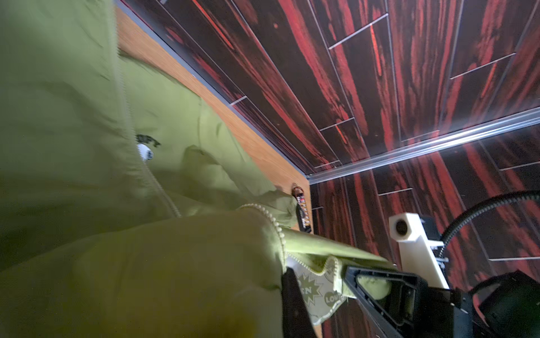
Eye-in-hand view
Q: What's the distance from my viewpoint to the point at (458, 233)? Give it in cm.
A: 56.8 centimeters
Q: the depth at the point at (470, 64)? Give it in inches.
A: 16.7 inches
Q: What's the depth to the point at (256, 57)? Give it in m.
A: 0.411 meters
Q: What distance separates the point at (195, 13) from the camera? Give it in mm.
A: 345 millimeters
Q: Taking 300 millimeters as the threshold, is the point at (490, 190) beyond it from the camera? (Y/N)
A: Y
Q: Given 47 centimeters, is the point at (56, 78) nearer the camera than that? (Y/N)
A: Y
